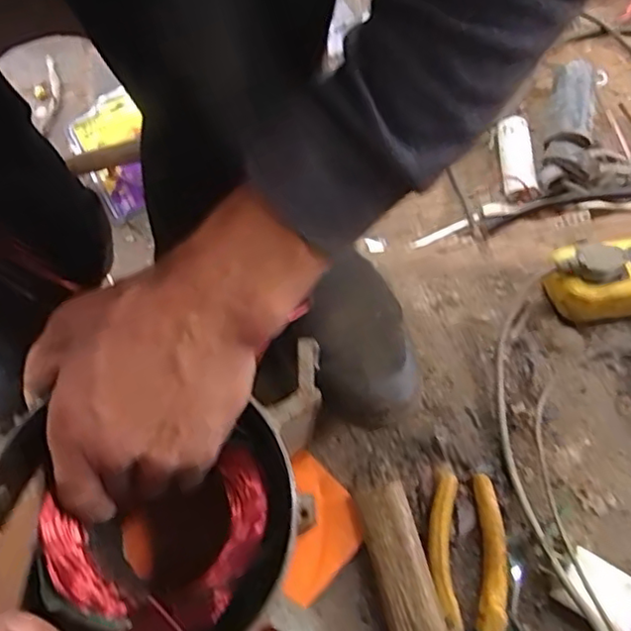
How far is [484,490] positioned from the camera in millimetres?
459

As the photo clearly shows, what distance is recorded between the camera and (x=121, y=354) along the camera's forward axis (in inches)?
11.05

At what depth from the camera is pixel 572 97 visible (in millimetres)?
712

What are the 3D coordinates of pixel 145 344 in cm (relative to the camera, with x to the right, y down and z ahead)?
(-7.8, 1.2, 28.2)

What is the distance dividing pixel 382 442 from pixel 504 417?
96 millimetres

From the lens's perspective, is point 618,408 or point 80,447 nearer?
point 80,447

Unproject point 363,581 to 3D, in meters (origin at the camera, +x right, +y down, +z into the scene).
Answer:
(0.032, 0.183, 0.444)

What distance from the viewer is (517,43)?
243mm

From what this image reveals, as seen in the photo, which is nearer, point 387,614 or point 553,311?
point 387,614

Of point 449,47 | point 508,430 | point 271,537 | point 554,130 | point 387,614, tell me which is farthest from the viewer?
point 554,130

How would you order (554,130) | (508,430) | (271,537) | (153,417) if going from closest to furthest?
(153,417)
(271,537)
(508,430)
(554,130)

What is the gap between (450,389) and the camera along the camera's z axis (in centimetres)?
49.2

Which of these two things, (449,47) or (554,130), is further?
(554,130)

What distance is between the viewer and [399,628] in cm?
41.8

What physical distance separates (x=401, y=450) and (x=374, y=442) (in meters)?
0.02

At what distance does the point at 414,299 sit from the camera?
20.28 inches

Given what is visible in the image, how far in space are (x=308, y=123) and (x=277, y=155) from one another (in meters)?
0.02

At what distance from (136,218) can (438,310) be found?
1.235ft

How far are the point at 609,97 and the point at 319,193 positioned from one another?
65.1 centimetres

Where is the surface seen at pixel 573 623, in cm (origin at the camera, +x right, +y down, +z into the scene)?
(17.4, 20.8, 44.5)

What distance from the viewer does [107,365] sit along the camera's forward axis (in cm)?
28.0

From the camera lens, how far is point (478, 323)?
0.51m

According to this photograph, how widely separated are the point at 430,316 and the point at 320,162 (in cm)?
27.4
